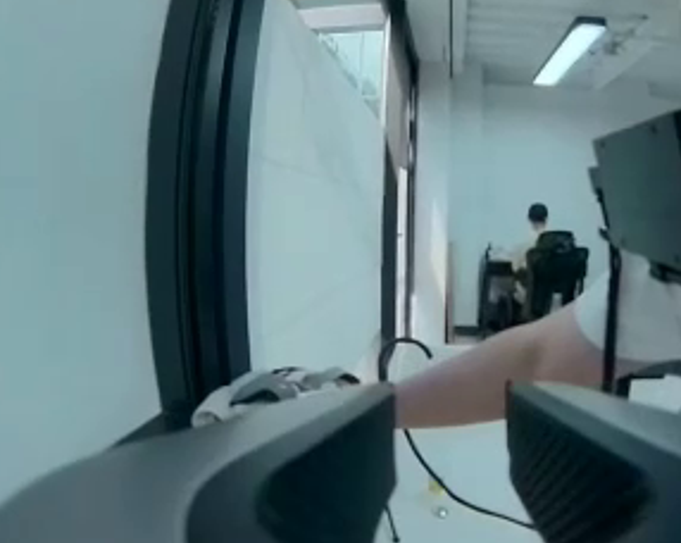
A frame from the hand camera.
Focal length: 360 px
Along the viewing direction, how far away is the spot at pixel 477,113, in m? Roughly 2.432 m from the viewpoint.
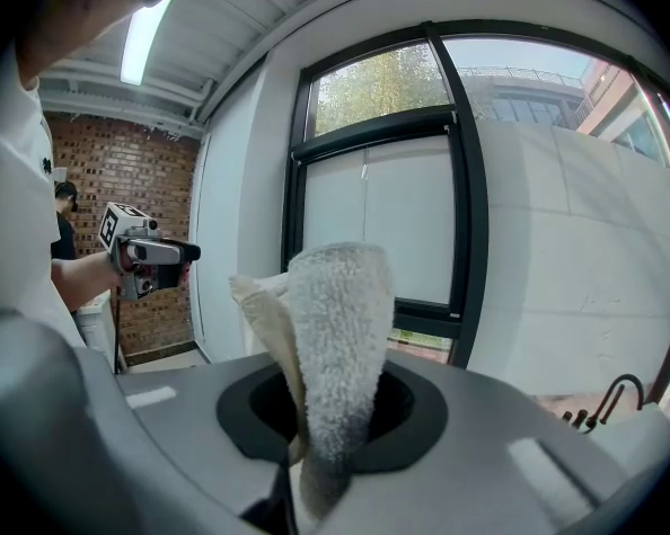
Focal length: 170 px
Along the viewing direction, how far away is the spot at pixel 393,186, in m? Roughly 0.602 m from the viewpoint.
